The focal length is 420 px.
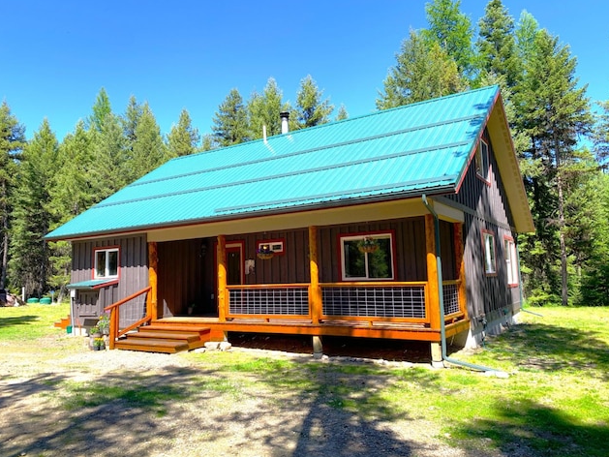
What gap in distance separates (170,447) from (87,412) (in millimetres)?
1898

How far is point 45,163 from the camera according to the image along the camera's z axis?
1346 inches

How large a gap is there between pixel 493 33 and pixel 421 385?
3019 cm

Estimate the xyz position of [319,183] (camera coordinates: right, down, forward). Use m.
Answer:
(0.37, -1.07, 10.03)

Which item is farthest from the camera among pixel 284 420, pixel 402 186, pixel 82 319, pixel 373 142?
pixel 82 319

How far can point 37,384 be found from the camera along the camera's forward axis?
709 centimetres

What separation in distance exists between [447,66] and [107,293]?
83.6 ft

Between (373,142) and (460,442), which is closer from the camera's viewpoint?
(460,442)

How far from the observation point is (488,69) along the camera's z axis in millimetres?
29980

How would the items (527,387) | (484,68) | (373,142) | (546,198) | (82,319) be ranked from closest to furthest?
(527,387)
(373,142)
(82,319)
(546,198)
(484,68)

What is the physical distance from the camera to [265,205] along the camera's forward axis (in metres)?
9.76

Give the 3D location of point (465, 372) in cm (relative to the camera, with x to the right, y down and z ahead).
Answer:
(287, 257, 752)

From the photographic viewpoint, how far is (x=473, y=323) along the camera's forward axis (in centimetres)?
983

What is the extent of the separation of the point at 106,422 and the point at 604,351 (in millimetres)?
9674

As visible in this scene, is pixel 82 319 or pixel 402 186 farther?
pixel 82 319

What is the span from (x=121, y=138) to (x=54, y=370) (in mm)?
29200

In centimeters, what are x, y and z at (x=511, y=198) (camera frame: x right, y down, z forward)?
(746, -110, 1518)

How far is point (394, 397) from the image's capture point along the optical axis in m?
6.18

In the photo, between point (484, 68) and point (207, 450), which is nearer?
point (207, 450)

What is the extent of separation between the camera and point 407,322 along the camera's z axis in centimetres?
850

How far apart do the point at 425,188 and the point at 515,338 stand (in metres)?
6.01

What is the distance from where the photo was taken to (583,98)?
24184 mm

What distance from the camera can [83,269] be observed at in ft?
45.7
